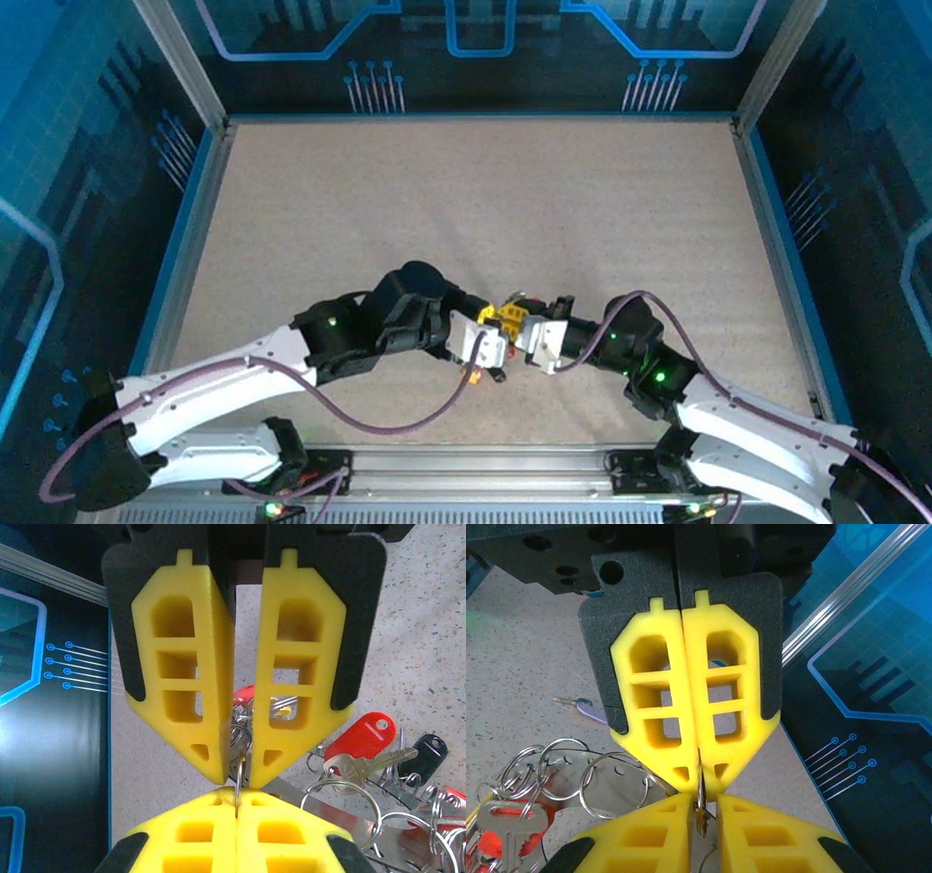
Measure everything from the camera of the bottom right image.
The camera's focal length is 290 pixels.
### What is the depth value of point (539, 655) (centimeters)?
38.3 cm

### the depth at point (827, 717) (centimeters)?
73.6 cm

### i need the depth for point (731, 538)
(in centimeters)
6.5 cm

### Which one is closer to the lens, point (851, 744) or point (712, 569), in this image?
point (712, 569)

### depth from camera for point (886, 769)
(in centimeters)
59.4 cm

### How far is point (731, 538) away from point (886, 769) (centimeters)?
67.9 cm

